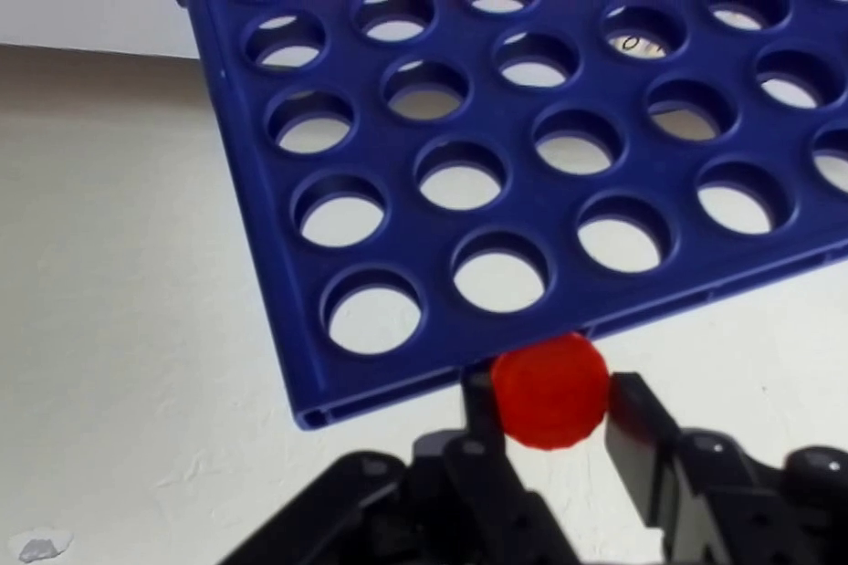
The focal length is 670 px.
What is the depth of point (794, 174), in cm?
18.1
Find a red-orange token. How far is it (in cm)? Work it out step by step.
Position in the image: (550, 377)
Endpoints: (538, 344), (570, 445)
Size in the image = √((570 − 538)² + (445 − 344)²) = 106 px
Physical size ≈ 2.5 cm
Distance from the camera = focal length × physical size / size in the image = 670 × 2.5 / 106 = 15.8 cm
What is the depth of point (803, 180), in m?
0.181
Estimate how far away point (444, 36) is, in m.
0.201
